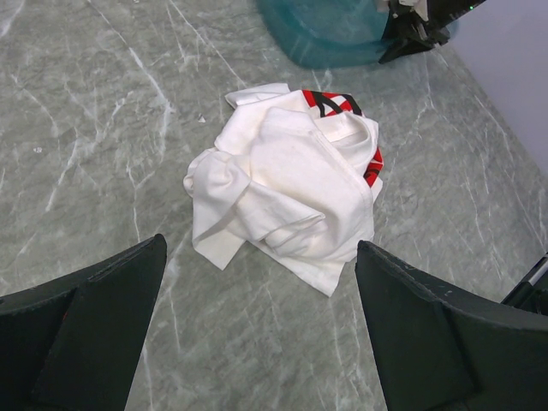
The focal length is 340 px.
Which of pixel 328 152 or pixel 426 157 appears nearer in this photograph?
pixel 328 152

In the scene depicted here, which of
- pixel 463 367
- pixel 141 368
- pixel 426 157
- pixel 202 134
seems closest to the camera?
pixel 463 367

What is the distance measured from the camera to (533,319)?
0.214 ft

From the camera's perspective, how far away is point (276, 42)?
1.688ft

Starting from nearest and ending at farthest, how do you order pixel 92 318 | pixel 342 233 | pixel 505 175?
pixel 92 318
pixel 342 233
pixel 505 175

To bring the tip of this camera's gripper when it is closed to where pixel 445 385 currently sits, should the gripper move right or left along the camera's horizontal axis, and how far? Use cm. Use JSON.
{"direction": "right", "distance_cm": 4.4}

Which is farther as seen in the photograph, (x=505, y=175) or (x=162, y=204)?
(x=505, y=175)

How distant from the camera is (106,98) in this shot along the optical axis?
1.250 ft

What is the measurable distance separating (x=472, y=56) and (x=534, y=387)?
2.714ft

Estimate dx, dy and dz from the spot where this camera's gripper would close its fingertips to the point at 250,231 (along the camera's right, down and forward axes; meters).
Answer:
(-0.017, 0.006, 0.188)

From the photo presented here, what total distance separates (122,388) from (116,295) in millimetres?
33

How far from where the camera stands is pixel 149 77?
0.41 meters

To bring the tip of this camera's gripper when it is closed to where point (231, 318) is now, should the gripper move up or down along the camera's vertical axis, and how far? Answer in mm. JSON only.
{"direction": "down", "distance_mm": 96}

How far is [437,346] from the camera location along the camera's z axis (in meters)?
0.08

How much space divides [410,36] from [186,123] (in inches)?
11.72

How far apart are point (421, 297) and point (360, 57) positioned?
1.799ft

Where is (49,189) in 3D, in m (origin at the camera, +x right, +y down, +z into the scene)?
(-0.220, -0.018, 0.326)

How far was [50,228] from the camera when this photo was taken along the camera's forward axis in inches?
12.38

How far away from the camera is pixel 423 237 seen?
482 mm

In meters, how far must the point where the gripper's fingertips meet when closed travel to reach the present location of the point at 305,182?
0.19

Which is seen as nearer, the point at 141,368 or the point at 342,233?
the point at 141,368

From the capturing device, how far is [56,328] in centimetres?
7.7

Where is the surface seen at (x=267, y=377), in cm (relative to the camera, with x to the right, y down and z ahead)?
(-0.5, 17.2, 33.8)

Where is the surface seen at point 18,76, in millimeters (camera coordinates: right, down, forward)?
(-271, -140, 353)

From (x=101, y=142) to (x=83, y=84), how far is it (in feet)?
0.25

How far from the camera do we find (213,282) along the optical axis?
352 mm

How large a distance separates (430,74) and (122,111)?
1.825 ft
